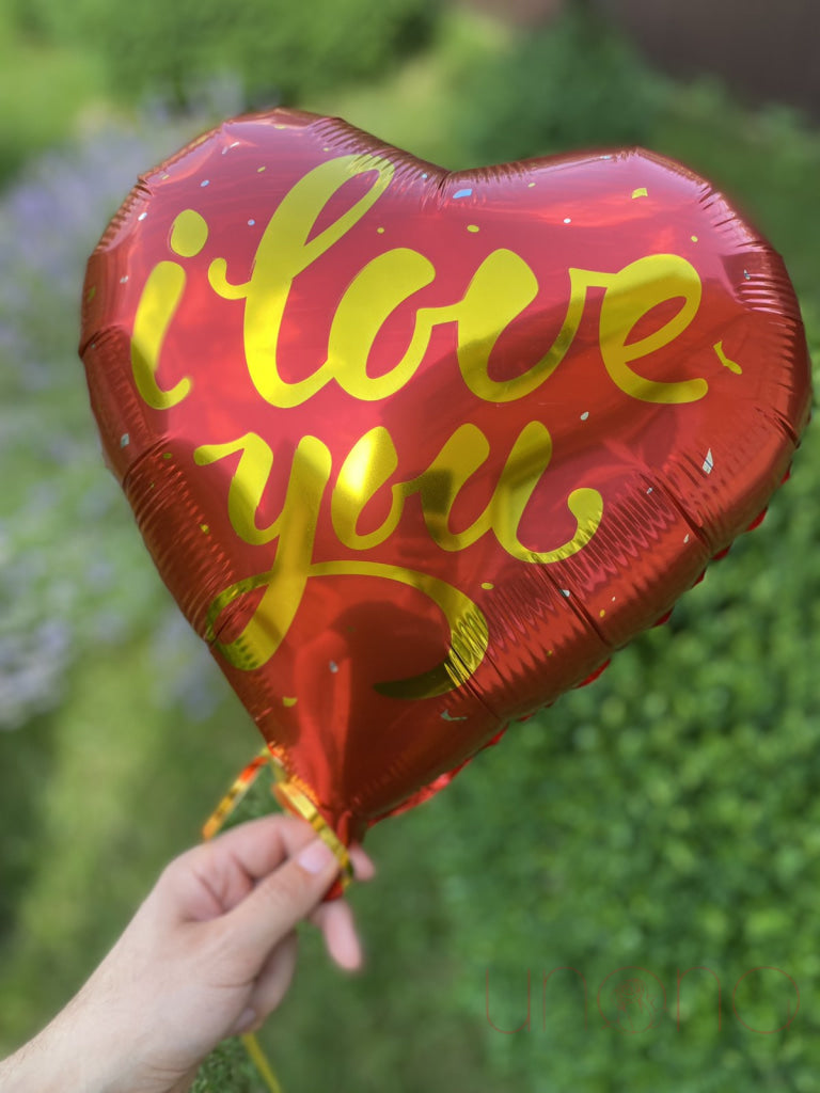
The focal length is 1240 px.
> Is the distance from the camera to the spot at pixel (815, 703) smaller than the distance from the camera to the spot at pixel (429, 585)? Return a boolean.
False
> Estimate the true distance between the spot at pixel (238, 220) and the foil balloon @ (430, 427). Answer in centimeters.
15.9 cm.
> Say the depth of the foil balloon @ (430, 427). Answer in centimeters.
63.2 cm.
> How far is the spot at pixel (238, 220) from me, looking through this camera (centimeters)?
66.8 cm.
> How far off is the spot at pixel (647, 559) from whoever took this picture (centimeters)?
62.4 cm.
> Between the spot at pixel (815, 703) and the spot at pixel (429, 585), what's the distance (centimeters)?
39.9 cm.
